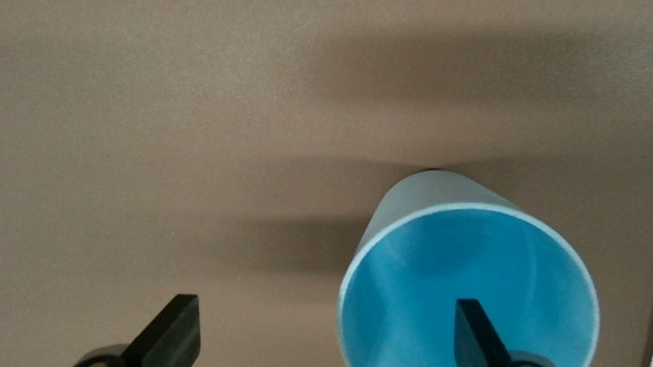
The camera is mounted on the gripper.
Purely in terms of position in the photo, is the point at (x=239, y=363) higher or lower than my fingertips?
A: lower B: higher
A
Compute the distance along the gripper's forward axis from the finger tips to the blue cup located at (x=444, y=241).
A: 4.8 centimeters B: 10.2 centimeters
A
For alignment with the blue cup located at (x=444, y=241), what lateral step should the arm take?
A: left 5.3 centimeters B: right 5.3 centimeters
B
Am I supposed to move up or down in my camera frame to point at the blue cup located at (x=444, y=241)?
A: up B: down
A
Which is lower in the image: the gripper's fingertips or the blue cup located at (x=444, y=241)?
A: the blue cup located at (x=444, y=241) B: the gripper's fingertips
B
